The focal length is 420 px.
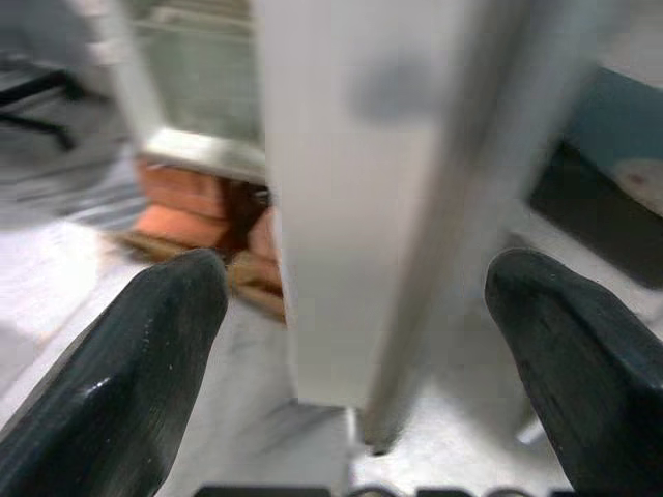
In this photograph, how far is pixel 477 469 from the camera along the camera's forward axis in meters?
0.713

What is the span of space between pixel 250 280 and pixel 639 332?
0.896 metres

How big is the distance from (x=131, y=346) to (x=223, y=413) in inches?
31.33

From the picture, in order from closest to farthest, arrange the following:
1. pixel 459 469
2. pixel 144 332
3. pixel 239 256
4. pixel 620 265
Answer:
1. pixel 144 332
2. pixel 620 265
3. pixel 459 469
4. pixel 239 256

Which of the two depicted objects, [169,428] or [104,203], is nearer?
[169,428]

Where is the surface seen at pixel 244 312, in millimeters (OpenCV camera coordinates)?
(-190, 135, 896)

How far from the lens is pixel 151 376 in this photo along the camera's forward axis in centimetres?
6.5

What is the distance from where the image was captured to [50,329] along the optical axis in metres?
0.851

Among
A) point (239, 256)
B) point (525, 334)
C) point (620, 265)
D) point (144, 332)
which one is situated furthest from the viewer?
point (239, 256)

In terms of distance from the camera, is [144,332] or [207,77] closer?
[144,332]

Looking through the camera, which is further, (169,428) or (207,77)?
(207,77)

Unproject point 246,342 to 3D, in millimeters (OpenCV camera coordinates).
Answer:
(-180, 191, 859)

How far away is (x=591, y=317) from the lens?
2.64 inches

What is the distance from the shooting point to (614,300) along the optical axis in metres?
0.070

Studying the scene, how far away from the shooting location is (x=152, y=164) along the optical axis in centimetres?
89.7

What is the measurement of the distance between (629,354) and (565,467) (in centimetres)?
2.8

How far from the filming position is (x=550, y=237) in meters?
0.545

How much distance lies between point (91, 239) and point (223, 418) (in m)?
0.552

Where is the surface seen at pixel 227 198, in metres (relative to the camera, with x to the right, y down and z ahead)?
(-0.241, -0.113, 0.952)

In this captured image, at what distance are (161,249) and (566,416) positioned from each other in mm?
942

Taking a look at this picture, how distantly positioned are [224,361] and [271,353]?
0.094 meters

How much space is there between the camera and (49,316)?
2.852 ft

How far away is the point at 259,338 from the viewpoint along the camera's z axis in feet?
2.837
